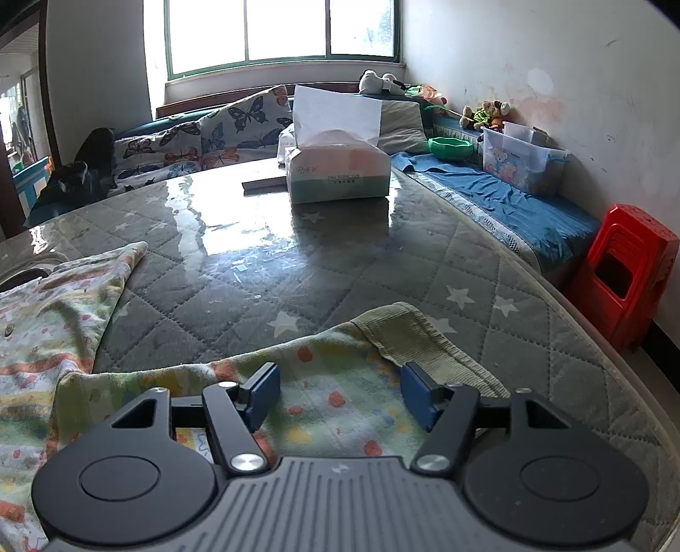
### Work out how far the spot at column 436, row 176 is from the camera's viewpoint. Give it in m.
around 1.38 m

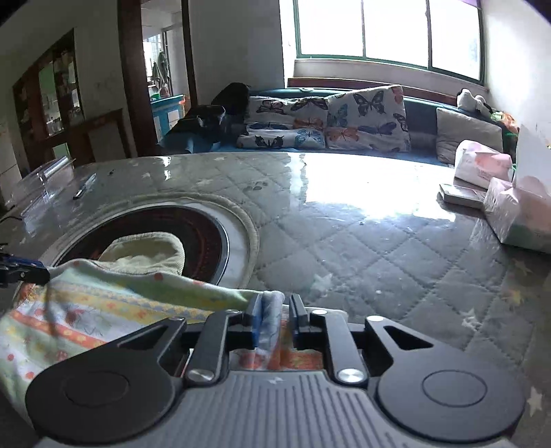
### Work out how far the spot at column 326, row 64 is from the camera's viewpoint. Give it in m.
around 2.06 m

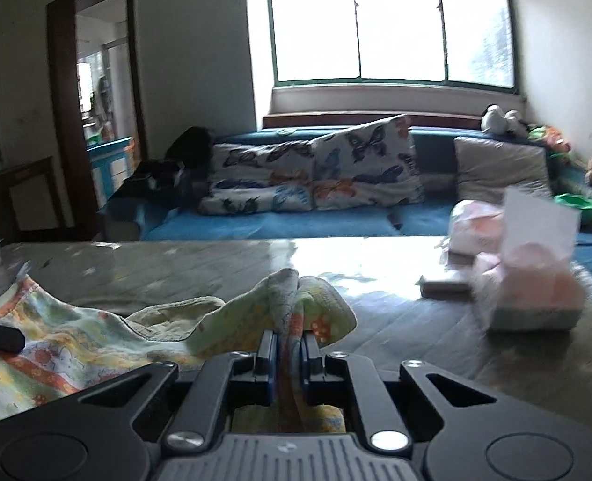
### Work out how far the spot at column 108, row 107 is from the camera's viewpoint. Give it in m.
around 3.67 m

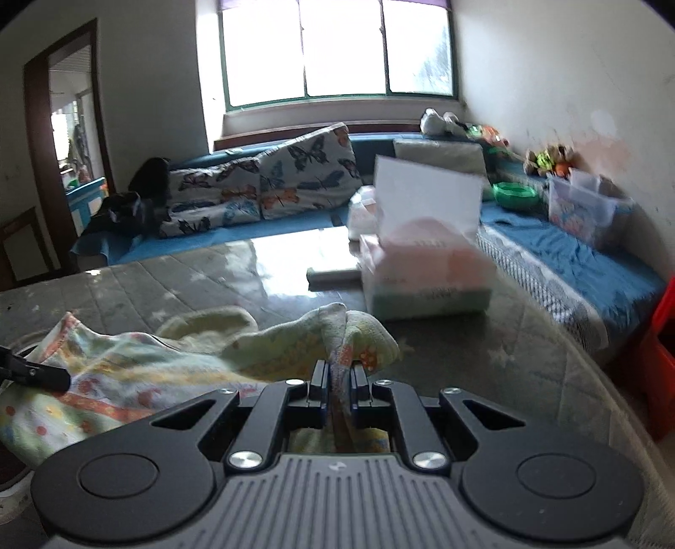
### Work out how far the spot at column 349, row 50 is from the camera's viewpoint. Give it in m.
around 2.11 m

